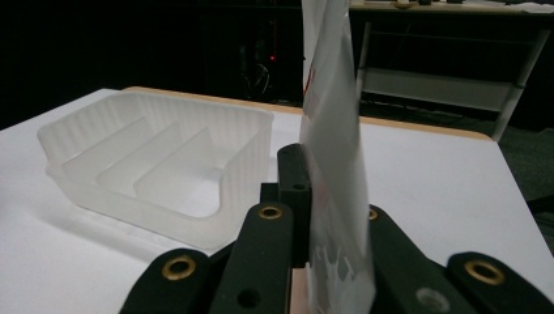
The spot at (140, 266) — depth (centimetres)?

26.3 cm

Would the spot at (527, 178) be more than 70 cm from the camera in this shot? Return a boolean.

true

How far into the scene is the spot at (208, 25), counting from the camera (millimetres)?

1492 mm

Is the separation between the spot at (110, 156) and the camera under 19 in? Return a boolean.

true

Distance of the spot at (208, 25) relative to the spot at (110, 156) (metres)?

1.350 m

